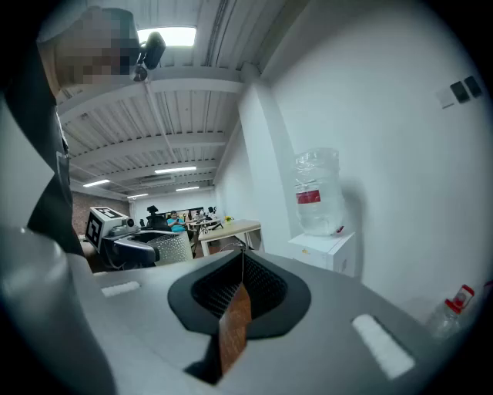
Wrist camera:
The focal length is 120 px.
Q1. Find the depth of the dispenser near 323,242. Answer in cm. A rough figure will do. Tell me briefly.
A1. Looking through the camera, the dispenser near 323,242 is about 53 centimetres away.

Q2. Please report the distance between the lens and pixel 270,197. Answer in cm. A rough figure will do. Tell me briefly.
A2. The camera sees pixel 270,197 at a depth of 108 centimetres.

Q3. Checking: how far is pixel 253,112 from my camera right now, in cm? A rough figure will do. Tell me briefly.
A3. Pixel 253,112 sits 111 centimetres from the camera.

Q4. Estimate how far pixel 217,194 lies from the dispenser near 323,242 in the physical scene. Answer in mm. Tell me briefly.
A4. The distance of the dispenser near 323,242 from pixel 217,194 is about 4119 millimetres.

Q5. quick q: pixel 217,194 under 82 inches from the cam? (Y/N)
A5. N

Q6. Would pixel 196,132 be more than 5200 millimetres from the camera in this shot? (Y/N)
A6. N

